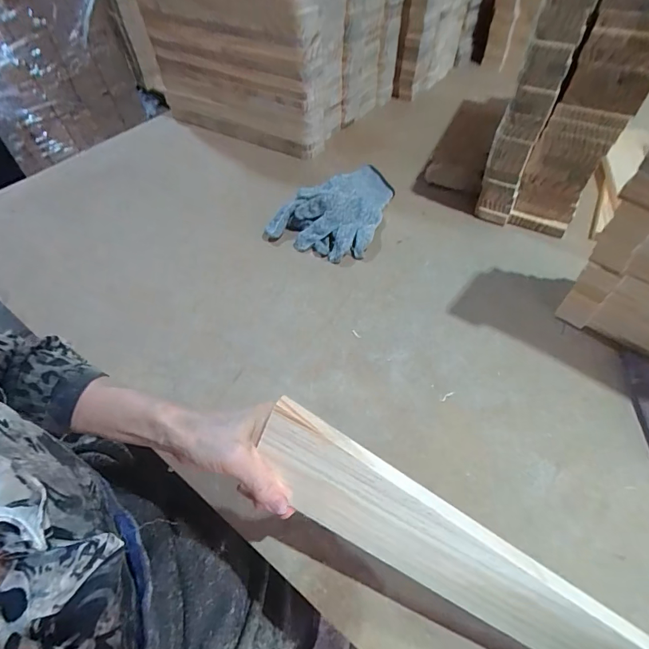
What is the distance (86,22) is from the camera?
1.63m

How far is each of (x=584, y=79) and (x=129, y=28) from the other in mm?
2580

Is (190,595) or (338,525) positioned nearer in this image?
(338,525)

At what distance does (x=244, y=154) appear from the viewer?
2.749 ft

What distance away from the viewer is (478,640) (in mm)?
298

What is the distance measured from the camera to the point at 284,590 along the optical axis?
0.41 meters

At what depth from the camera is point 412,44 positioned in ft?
2.65

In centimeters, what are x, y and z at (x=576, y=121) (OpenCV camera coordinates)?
(30.7, -24.8, 47.9)

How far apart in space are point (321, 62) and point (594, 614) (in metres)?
0.77

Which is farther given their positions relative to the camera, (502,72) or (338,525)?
(502,72)

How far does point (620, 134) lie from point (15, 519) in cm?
64.0

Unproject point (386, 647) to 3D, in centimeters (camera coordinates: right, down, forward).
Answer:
(4.6, 24.0, 29.4)

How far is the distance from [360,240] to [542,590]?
1.443ft

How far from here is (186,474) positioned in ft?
1.24

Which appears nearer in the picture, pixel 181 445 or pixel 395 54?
pixel 181 445

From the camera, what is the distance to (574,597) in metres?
0.25

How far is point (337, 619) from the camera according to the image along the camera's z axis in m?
0.31

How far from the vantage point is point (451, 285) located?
0.53m

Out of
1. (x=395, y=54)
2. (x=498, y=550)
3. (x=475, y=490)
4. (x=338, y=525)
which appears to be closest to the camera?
(x=498, y=550)

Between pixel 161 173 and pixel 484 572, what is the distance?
779mm

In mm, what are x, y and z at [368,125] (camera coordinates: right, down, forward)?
(92, -421, 829)

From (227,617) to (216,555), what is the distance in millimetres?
54

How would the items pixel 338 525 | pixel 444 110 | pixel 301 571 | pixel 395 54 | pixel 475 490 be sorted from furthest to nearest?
pixel 444 110, pixel 395 54, pixel 475 490, pixel 301 571, pixel 338 525
